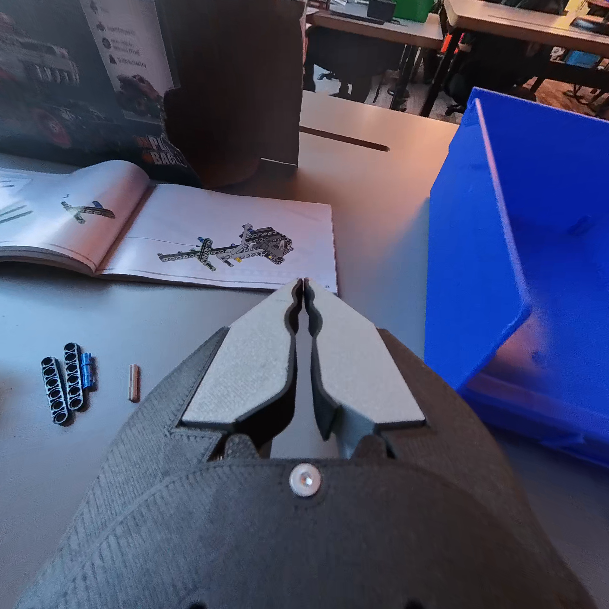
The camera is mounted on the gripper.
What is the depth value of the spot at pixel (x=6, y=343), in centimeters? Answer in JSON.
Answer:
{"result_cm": 16.8}
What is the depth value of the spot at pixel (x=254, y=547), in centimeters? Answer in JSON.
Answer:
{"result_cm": 4.1}
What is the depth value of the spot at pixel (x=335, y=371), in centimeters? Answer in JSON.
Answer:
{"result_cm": 7.8}
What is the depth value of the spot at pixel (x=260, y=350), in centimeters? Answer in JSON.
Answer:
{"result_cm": 8.6}
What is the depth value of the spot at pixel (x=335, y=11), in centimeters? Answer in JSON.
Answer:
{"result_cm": 120.4}
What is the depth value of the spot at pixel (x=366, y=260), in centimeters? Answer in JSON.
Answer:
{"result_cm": 24.7}
